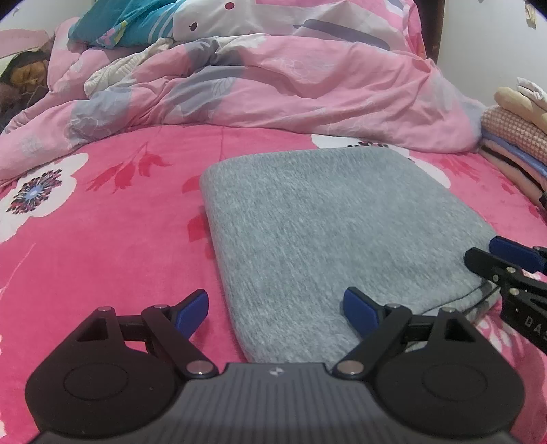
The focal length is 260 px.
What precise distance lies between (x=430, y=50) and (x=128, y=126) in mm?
2269

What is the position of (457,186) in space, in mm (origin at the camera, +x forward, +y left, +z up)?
(351, -307, 78)

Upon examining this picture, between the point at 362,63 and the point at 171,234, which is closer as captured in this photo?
the point at 171,234

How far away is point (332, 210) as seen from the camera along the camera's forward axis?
0.202 m

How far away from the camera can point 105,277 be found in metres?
0.190

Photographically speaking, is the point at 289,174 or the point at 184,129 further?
the point at 184,129

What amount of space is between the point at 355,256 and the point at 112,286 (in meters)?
0.199

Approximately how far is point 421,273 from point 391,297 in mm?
34

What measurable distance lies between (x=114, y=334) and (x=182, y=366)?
0.030 m

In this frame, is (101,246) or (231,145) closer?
(101,246)

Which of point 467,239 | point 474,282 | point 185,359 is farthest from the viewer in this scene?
point 467,239

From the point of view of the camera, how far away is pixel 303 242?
0.183m

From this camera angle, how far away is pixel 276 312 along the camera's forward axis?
5.90 inches

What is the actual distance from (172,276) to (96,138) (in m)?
0.445

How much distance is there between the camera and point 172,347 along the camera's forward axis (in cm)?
6.8

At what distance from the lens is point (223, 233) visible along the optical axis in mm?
191

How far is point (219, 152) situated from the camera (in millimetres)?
371

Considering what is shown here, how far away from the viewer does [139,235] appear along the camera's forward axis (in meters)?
0.233

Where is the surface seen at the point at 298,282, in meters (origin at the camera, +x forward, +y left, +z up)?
(0.164, -0.015, -0.032)

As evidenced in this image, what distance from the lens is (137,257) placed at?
0.212 m

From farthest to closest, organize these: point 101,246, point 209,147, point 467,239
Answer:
point 209,147
point 101,246
point 467,239

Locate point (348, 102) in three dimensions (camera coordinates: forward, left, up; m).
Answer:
(0.426, -0.137, 0.247)

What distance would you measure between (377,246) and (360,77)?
0.444 m
